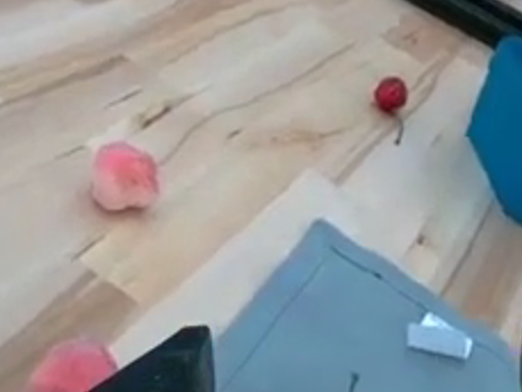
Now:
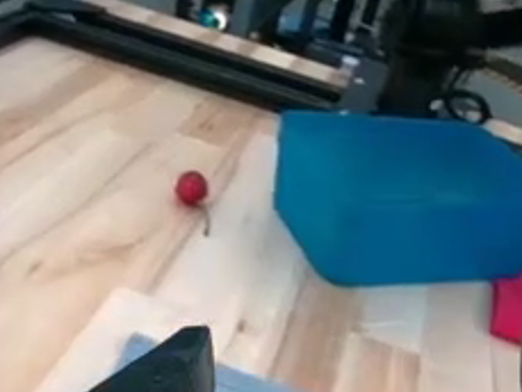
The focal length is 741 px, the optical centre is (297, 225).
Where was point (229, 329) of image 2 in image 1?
[407, 239]
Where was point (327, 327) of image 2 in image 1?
[504, 261]
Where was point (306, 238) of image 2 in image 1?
[496, 170]
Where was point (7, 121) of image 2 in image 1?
out of view
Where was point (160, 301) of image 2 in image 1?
[346, 195]
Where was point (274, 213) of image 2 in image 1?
[467, 138]
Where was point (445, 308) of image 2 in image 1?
out of view
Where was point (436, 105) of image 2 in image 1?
out of view
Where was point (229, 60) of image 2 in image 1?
out of view
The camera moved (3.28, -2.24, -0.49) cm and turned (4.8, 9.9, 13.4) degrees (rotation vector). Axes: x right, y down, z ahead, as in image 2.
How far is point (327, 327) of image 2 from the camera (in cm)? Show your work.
In image 1: (504, 261)
Lens distortion: small
With the camera's turn undone = (504, 261) rotated by (-4.8, -9.9, -13.4) degrees = (383, 288)
Disparity in x = 383 − 327 = 56 px
Pixels from centre = 383 − 297 = 86 px
Depth = (focal length × move right − pixels from centre × move ahead) ÷ disparity = (741 × 3.28 − 86 × (-0.49)) ÷ 56 = (2430.48 − (-42.14)) ÷ 56 = 2472.62 ÷ 56 = 44.2 cm
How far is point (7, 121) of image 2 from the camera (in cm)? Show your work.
In image 1: out of view, so can't triangulate
Estimated depth ≈ 54.4 cm
